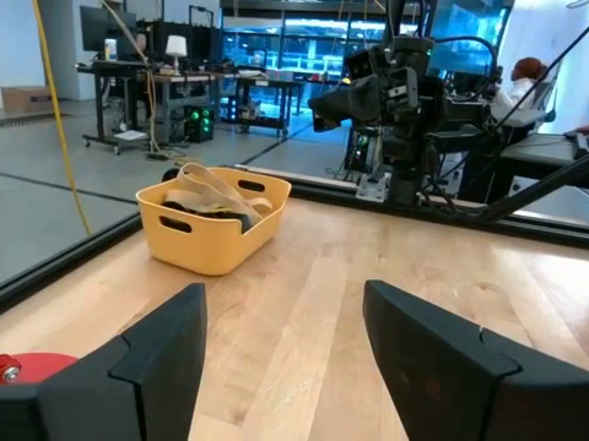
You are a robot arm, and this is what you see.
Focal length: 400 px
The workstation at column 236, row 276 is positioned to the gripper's left.
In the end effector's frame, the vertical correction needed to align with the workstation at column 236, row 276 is 0.161 m down.
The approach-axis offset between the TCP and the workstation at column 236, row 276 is 0.321 m.
